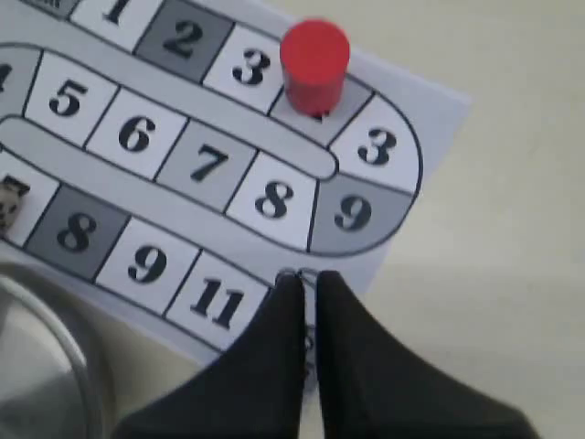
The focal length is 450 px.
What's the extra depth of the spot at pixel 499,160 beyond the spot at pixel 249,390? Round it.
20 cm

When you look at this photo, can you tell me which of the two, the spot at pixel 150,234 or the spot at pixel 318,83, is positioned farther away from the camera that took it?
the spot at pixel 150,234

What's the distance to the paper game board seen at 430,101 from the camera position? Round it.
26 cm

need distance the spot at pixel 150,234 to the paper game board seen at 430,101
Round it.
18 cm

